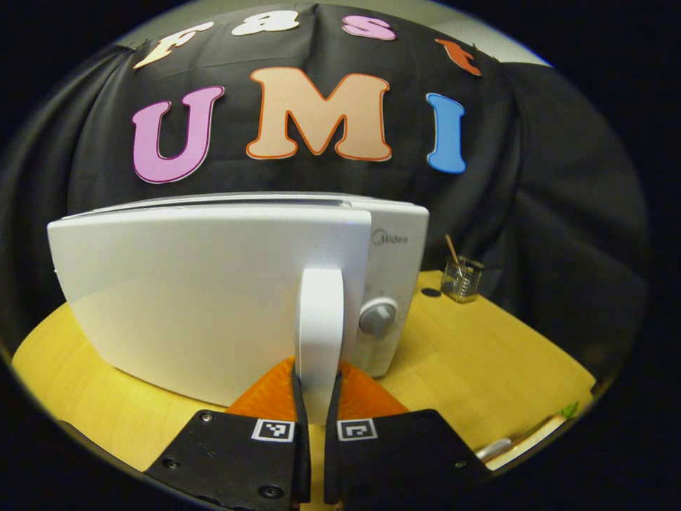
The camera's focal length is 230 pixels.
Q: How far into the scene is the spot at pixel (x=248, y=314), counting from the camera? (in centimeters)
A: Approx. 11.0cm.
Q: For this image, determine the depth of the spot at pixel (x=188, y=134). (in centimeters)
A: Approx. 39.2cm.
Q: the depth at the spot at pixel (x=164, y=303)? (in centimeters)
A: Approx. 10.2cm.
Q: Looking at this photo, what's the depth of the spot at pixel (x=203, y=241)? (in centimeters)
A: Approx. 9.4cm.
Q: Which of these two is further from the camera: the spot at pixel (x=489, y=278), the spot at pixel (x=416, y=270)?
A: The spot at pixel (x=489, y=278).
Q: How far into the scene is the spot at pixel (x=467, y=365), counting from the camera? (in centimeters)
A: Approx. 28.0cm.
Q: How far are the spot at pixel (x=416, y=270) and the spot at pixel (x=188, y=134) from each other? (in centimeters)
A: Approx. 59.9cm.
